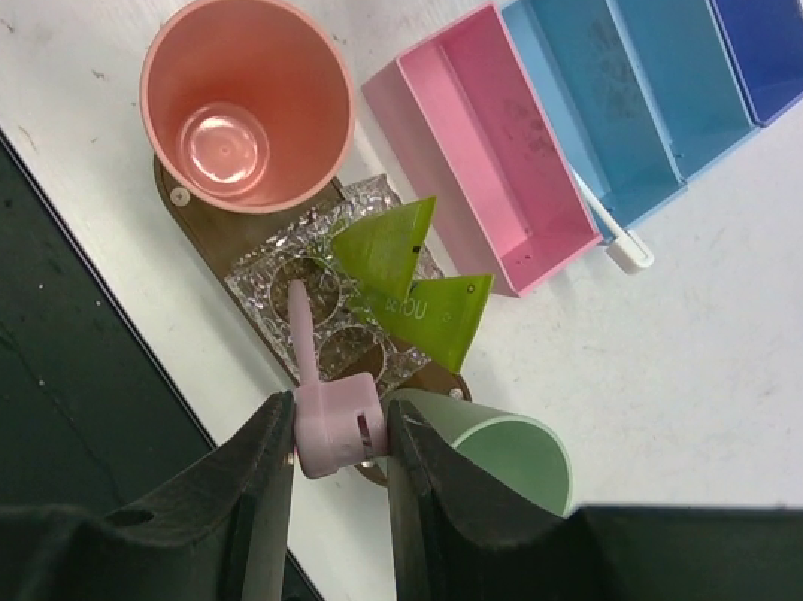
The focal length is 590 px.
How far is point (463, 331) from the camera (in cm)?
26.1
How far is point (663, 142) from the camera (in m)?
0.396
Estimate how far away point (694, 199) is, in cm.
50.1
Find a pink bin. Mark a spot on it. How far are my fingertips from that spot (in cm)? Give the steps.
Where the fingertips would meet: pixel (338, 407), depth ≈ 14.9 cm
Pink bin: pixel (461, 118), depth ≈ 42.5 cm
Ahead = object depth − fingertip depth = 42.5 − 14.9 = 27.6 cm
Right of the fingertips ≈ 8.4 cm
Down from the fingertips ≈ -17.5 cm
Straight-line distance = √(ahead² + right² + down²) = √(27.6² + 8.4² + (-17.5)²) = 33.7 cm
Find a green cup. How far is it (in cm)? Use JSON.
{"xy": [511, 446], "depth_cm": 35.2}
